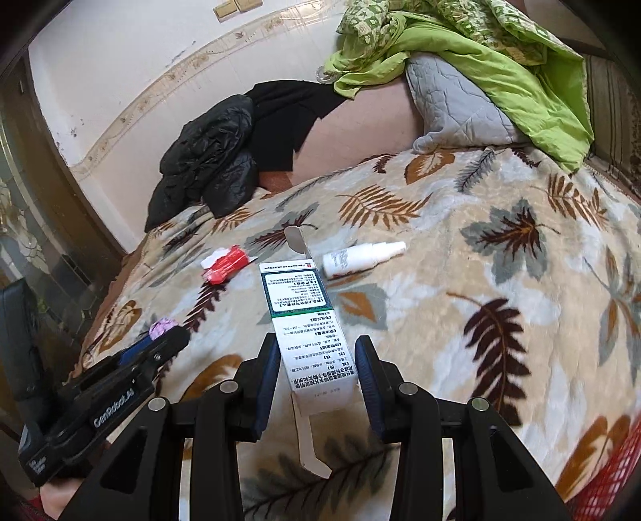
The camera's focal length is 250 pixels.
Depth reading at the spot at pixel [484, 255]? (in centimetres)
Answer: It's about 22.5cm away.
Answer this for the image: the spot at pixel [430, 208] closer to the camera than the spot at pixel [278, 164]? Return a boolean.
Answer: True
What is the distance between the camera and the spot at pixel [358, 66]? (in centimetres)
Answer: Estimated at 48.6cm.
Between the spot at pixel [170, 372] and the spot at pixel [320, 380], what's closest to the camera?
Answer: That would be the spot at pixel [320, 380].
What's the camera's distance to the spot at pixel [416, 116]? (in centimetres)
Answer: 50.5cm or so.
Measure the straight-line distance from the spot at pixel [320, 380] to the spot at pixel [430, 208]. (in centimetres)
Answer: It's about 30.2cm.
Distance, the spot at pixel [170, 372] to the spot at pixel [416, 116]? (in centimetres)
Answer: That's roughly 75.2cm.
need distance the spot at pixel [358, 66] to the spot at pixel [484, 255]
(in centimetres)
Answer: Approximately 61.7cm.
